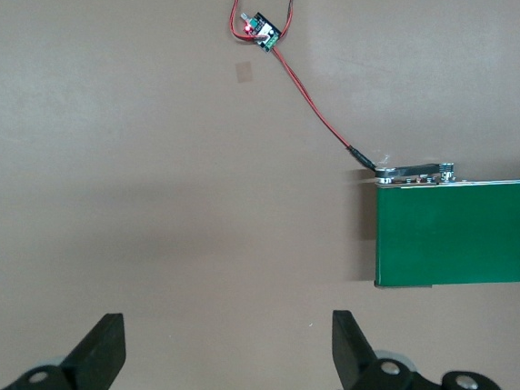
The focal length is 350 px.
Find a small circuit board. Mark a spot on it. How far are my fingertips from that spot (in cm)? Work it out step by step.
Where the fingertips would meet: pixel (230, 319), depth ≈ 16.4 cm
Small circuit board: pixel (259, 27), depth ≈ 52.3 cm
Forward = object depth - fingertip depth = 52.3 - 16.4 = 35.9 cm
Right of the fingertips ≈ 2.0 cm
Down from the fingertips ≈ -29.9 cm
Distance = sqrt(forward^2 + right^2 + down^2) = sqrt(35.9^2 + 2.0^2 + (-29.9)^2) = 46.8 cm
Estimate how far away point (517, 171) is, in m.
0.550
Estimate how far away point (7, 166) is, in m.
0.584
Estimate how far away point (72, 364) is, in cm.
11.4
